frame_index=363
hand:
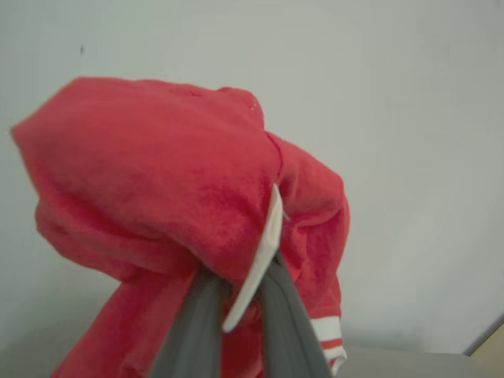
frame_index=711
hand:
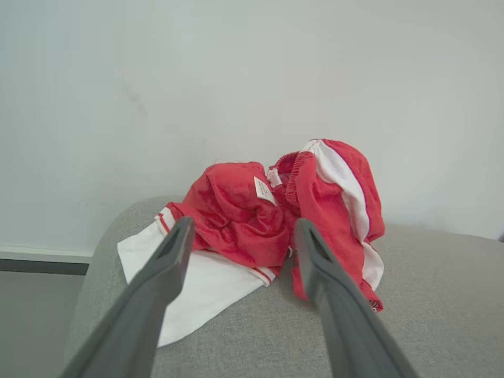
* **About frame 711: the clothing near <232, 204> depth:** 263mm
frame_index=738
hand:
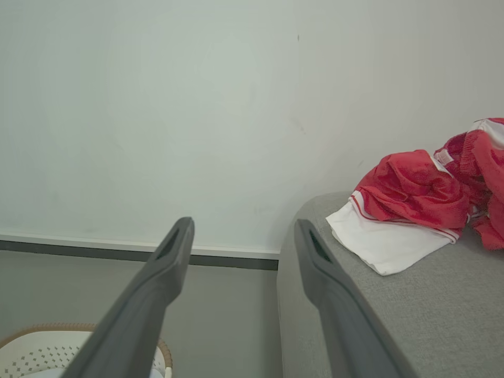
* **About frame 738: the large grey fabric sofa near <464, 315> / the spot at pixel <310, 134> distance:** 437mm
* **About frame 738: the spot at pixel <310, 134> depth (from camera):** 587mm
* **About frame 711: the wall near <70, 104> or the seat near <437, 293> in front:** the seat
